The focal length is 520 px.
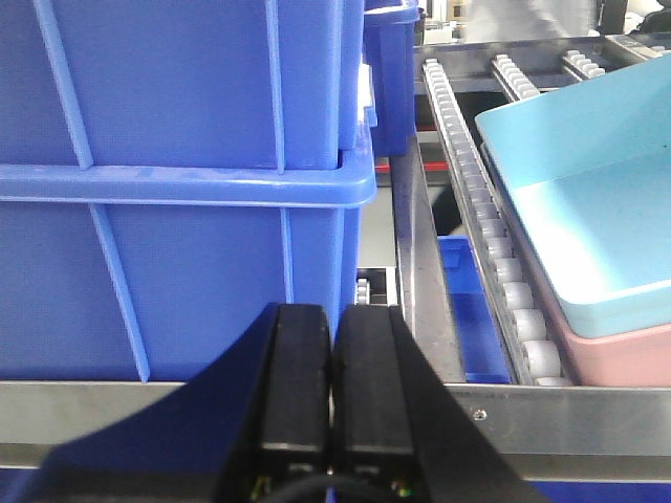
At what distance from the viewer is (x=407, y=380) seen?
0.089 meters

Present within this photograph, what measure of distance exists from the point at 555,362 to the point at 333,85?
245 millimetres

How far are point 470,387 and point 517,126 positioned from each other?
1.052 ft

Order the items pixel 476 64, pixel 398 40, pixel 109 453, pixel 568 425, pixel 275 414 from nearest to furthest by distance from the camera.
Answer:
1. pixel 109 453
2. pixel 275 414
3. pixel 568 425
4. pixel 398 40
5. pixel 476 64

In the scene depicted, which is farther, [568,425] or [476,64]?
[476,64]

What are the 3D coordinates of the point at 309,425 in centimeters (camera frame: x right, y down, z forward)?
(-0.2, 3.1, 8.2)

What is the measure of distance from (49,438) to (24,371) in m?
0.055

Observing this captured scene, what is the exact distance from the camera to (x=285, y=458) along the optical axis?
0.252 feet

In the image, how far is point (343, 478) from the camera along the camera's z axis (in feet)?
0.245

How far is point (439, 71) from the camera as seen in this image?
3.286ft

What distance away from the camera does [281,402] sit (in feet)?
0.281

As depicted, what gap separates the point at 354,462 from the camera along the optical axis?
7.4 cm

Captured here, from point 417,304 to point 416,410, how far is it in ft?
1.214

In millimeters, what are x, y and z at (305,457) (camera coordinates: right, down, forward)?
(-3, 34, 77)

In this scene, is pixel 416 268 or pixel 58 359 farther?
pixel 416 268

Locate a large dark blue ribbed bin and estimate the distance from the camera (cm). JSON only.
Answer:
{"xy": [178, 189], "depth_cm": 26.9}

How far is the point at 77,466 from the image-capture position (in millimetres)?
56

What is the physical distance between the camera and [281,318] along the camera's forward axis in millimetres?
111
